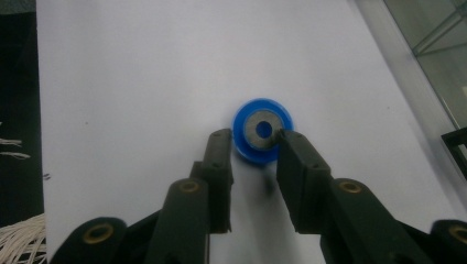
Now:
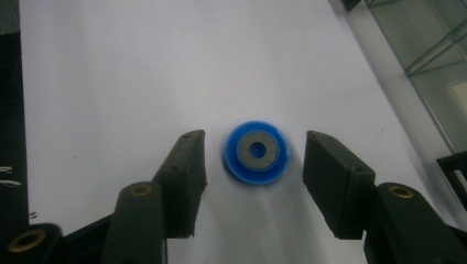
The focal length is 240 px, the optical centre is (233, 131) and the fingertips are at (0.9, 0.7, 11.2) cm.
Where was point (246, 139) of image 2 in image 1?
[253, 118]
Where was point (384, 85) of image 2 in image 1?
[391, 64]
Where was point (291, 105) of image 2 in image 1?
[298, 82]
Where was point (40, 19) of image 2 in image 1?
out of view
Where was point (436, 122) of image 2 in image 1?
[442, 101]
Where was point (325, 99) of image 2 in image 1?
[332, 77]
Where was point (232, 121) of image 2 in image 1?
[240, 98]
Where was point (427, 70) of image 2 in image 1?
[434, 51]
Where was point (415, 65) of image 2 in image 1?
[422, 45]
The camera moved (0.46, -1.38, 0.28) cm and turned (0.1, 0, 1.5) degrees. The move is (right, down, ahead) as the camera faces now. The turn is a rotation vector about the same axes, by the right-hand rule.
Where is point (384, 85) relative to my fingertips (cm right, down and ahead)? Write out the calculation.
In image 1: (391, 64)
Lens distortion: small
Without the rotation = (391, 64) rotated by (-0.1, 0, -1.5) degrees = (389, 60)
Shift in y = 60 - 85 = -25 px
Pixels from centre = 60 - 131 = -71 px
Depth = (focal length · move down - pixels from centre · move ahead) / shift = (240 · (-1.38) - (-71) · 0.28) / (-25) = (-331.2 - (-19.88)) / (-25) = -311.32 / (-25) = 12.5 cm
Right of the camera = (x - centre x) · depth / focal length = (384 - 233) · 12.5 / 240 = 7.9 cm
Down from the camera = (y - centre y) · depth / focal length = (85 - 131) · 12.5 / 240 = -2.4 cm
Offset = (right, down, depth) - fingertips = (7.9, -2.4, 12.5) - (0.9, 0.7, 11.2) = (7.0, -3.1, 1.3) cm
Between the fingers? no
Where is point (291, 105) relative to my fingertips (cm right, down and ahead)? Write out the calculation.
In image 1: (298, 82)
Lens distortion: small
Without the rotation = (298, 82) rotated by (-0.1, 0, -1.5) degrees = (297, 81)
Shift in y = 81 - 105 = -24 px
Pixels from centre = 81 - 131 = -50 px
Depth = (focal length · move down - pixels from centre · move ahead) / shift = (240 · (-1.38) - (-50) · 0.28) / (-24) = (-331.2 - (-14)) / (-24) = -317.2 / (-24) = 13.2 cm
Right of the camera = (x - centre x) · depth / focal length = (291 - 233) · 13.2 / 240 = 3.2 cm
Down from the camera = (y - centre y) · depth / focal length = (105 - 131) · 13.2 / 240 = -1.4 cm
Offset = (right, down, depth) - fingertips = (3.2, -1.4, 13.2) - (0.9, 0.7, 11.2) = (2.3, -2.1, 2.0) cm
Between the fingers? no
